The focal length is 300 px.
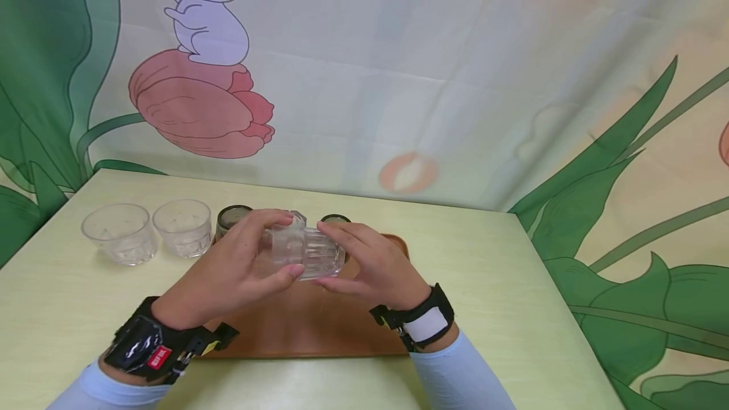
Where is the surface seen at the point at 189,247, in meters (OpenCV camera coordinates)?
(-0.314, 0.084, 0.525)

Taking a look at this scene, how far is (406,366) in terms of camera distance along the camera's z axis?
482 millimetres

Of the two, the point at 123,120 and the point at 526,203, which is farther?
the point at 526,203

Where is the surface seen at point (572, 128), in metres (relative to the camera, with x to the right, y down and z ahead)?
(0.417, -0.176, 0.636)

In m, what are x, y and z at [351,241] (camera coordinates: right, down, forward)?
(-0.024, 0.049, 0.352)

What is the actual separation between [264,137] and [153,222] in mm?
253

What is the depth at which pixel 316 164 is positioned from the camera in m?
0.656

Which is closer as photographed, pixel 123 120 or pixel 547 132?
pixel 123 120

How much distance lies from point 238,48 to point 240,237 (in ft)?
1.172

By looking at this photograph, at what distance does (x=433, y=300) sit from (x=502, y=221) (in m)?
0.538

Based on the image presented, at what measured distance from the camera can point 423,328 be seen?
0.360 meters

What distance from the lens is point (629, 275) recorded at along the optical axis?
516mm

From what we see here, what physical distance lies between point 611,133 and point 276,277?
66.3cm

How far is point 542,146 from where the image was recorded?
0.691m

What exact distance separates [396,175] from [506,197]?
319 mm

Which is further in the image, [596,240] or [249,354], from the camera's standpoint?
[596,240]

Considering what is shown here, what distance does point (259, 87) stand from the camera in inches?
20.65

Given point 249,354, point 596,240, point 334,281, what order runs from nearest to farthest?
point 334,281 < point 249,354 < point 596,240

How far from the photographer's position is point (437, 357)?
374 mm

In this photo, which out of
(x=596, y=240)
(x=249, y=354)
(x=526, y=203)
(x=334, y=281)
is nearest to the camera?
(x=334, y=281)

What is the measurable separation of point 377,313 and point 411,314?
0.071m

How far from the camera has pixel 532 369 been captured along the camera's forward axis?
534mm

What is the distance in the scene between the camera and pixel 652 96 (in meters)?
0.506
